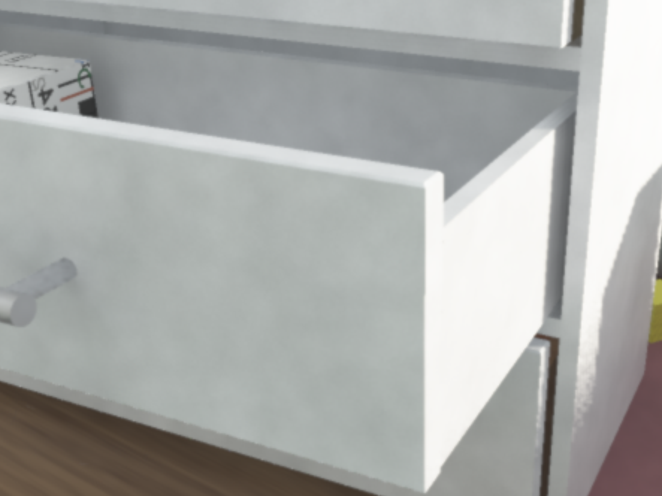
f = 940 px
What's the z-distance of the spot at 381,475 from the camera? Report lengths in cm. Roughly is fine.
30
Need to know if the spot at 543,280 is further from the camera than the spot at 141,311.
Yes
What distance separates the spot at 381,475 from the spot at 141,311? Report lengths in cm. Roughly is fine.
10
